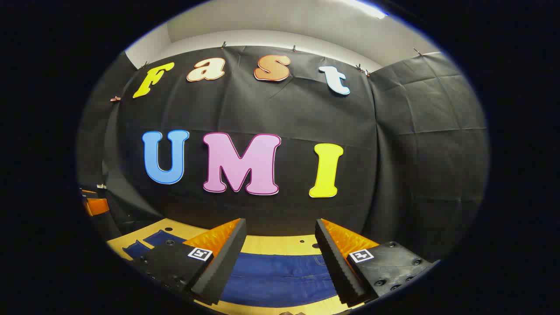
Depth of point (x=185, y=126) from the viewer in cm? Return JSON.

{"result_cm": 50.0}

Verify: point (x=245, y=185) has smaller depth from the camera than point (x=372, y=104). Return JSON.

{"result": true}

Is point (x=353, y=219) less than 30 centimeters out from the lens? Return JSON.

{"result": false}

